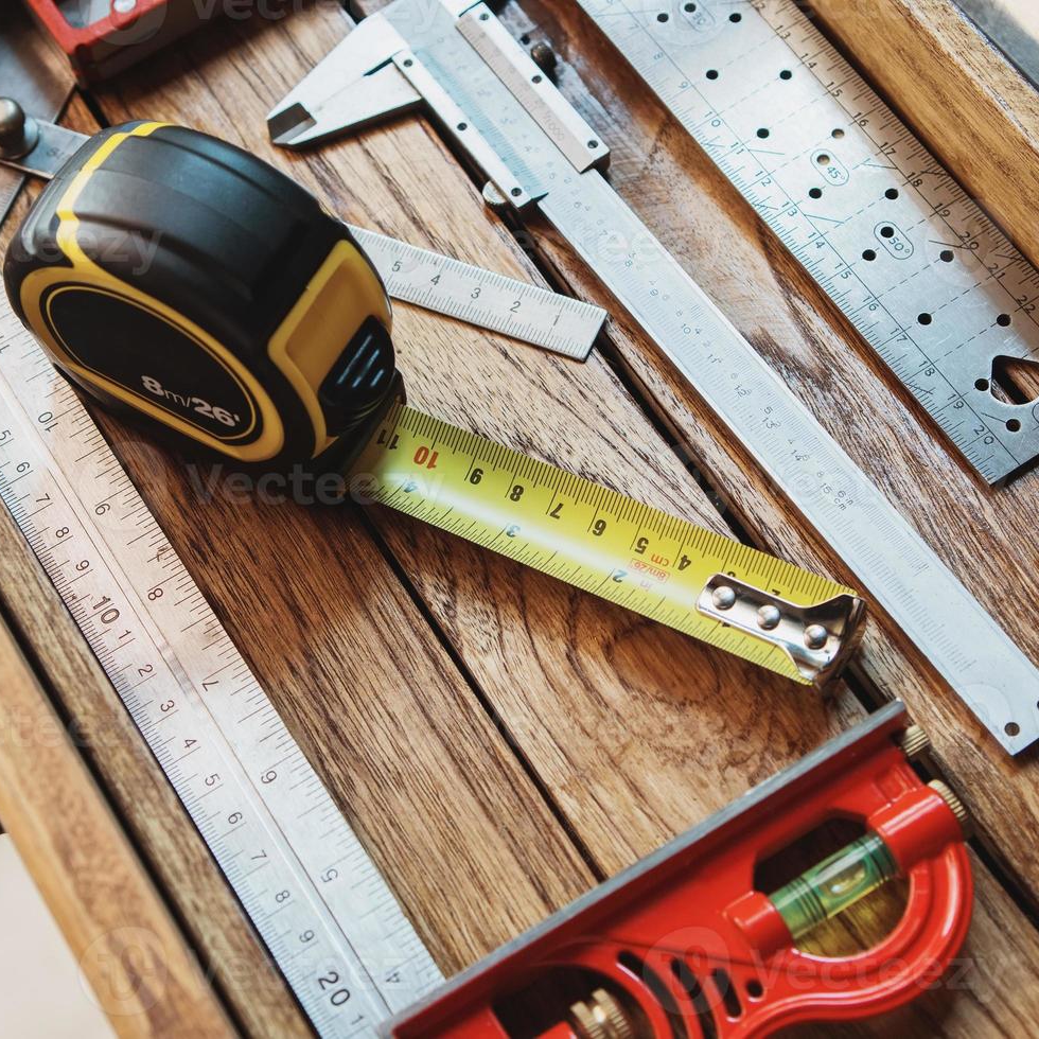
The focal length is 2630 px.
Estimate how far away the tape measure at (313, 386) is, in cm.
58.7
